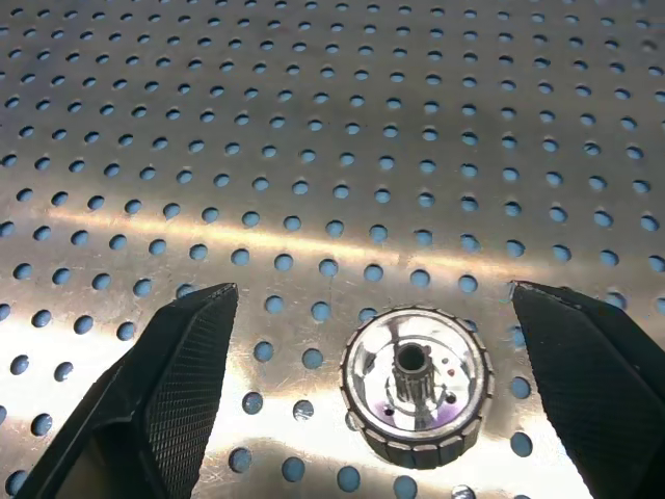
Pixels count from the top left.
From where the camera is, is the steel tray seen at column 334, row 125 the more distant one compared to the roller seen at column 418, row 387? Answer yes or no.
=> Yes.
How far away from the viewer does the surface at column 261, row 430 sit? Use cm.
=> 15.4
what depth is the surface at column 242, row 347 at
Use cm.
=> 16.7
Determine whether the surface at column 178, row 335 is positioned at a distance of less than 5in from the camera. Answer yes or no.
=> Yes.
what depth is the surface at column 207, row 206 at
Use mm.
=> 197
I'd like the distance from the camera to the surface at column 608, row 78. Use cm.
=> 22.6
